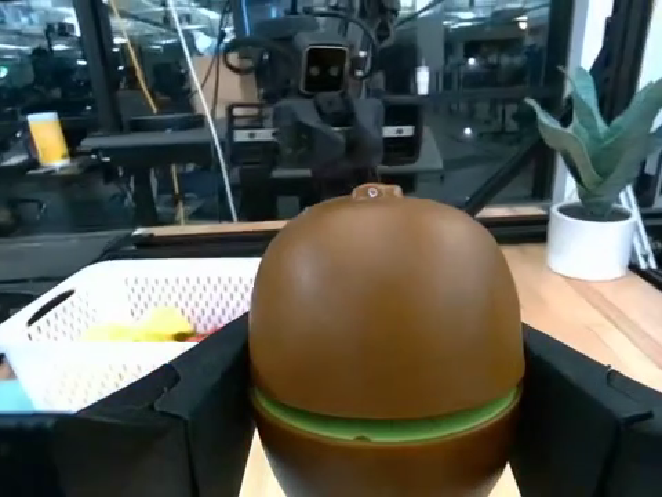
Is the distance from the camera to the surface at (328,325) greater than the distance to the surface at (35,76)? No.
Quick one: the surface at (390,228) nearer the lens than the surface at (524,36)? Yes.
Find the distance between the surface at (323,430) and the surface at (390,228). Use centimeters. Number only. 3.5
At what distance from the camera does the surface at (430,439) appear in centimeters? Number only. 6.9
